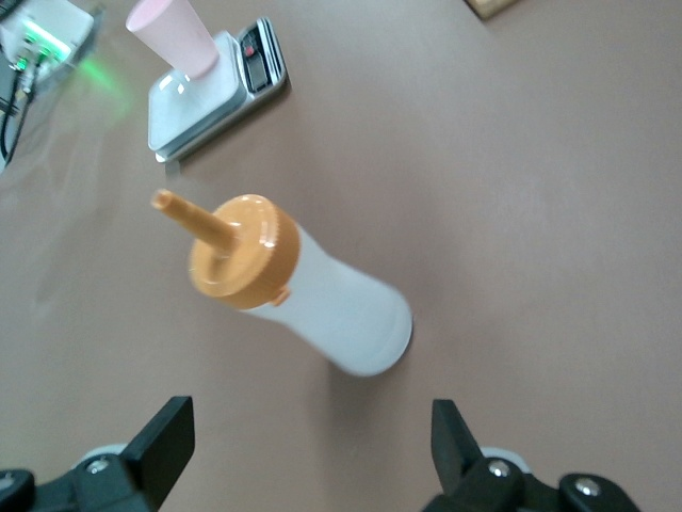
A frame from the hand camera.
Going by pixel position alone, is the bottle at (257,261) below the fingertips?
No.
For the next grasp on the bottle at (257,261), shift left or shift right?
Left.
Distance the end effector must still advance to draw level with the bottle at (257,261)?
0.6 in.
